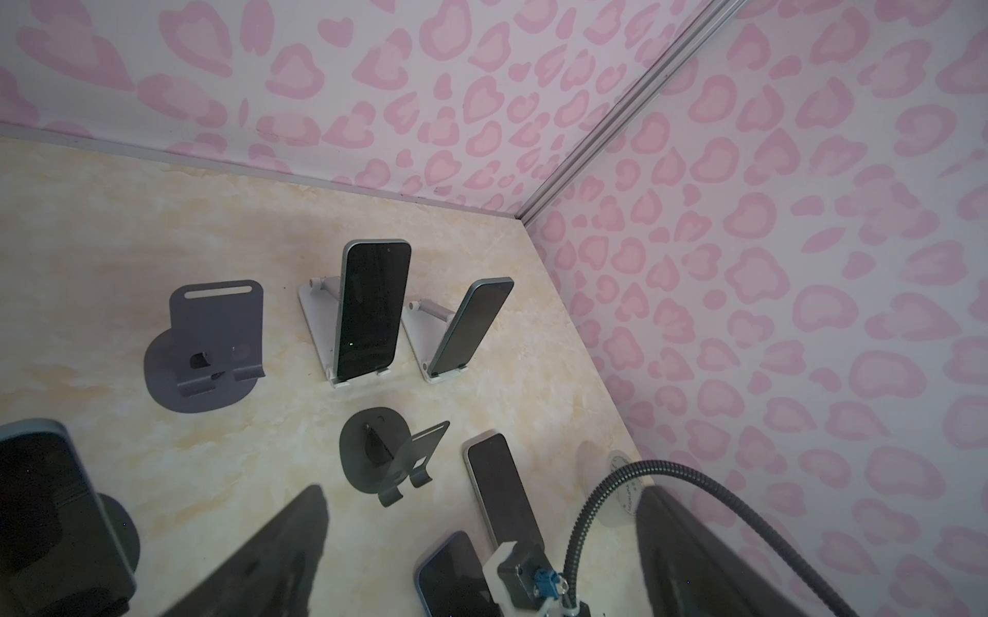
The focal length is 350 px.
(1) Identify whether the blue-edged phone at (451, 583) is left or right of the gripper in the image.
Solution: left
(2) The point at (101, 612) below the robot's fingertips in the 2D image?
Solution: Yes.
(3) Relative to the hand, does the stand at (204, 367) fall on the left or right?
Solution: From what I can see, left.
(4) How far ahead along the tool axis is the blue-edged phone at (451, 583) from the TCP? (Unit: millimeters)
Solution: About 131 millimeters along the axis.
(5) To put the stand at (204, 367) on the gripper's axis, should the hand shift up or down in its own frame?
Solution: It's down in the gripper's frame.
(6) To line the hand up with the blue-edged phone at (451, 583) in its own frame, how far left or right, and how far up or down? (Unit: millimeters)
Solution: Move 32 millimeters left and 304 millimeters down.
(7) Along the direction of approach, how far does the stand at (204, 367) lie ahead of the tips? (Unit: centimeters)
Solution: Still 16.3 centimeters.
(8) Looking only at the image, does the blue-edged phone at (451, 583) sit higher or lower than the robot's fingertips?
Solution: In the image, the blue-edged phone at (451, 583) appears lower than the robot's fingertips.
